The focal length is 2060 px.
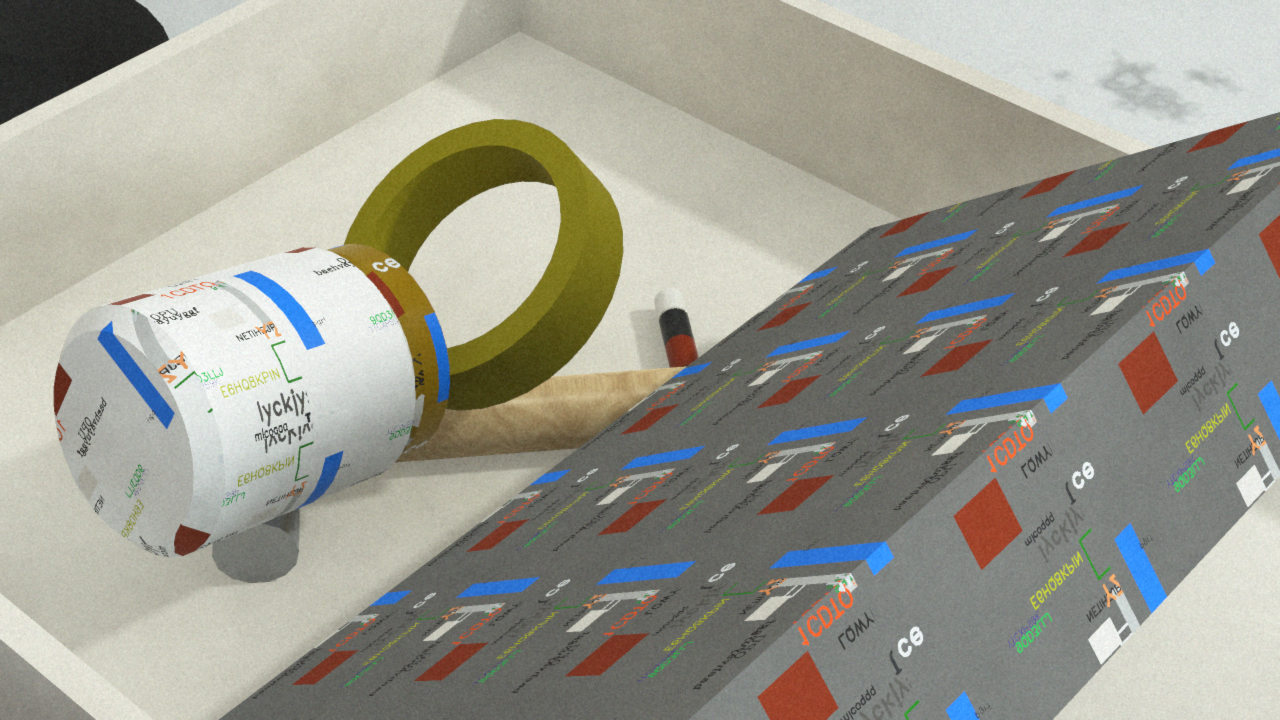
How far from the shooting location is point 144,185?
0.774m

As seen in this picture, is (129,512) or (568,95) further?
(568,95)

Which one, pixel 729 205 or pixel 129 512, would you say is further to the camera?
pixel 729 205

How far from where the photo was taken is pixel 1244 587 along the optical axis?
0.654 metres

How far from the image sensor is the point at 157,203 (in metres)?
0.783

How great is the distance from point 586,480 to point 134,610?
6.30 inches

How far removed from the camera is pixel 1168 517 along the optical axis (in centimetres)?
47.1

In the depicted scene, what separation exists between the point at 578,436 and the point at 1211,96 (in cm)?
35.1

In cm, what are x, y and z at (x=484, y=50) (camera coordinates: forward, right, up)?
(89.3, -6.8, 13.4)

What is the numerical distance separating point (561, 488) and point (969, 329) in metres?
0.133

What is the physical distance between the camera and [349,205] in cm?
80.7

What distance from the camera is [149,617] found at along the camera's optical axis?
64.3 cm

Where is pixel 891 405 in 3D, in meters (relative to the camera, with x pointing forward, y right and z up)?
(0.505, 0.062, -0.011)

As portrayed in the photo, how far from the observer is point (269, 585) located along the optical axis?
65.3 centimetres

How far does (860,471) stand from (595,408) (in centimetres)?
22.5

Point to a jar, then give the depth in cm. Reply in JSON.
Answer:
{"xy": [248, 393], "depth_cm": 57.3}

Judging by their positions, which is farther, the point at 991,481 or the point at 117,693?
the point at 117,693

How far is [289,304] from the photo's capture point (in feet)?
1.960
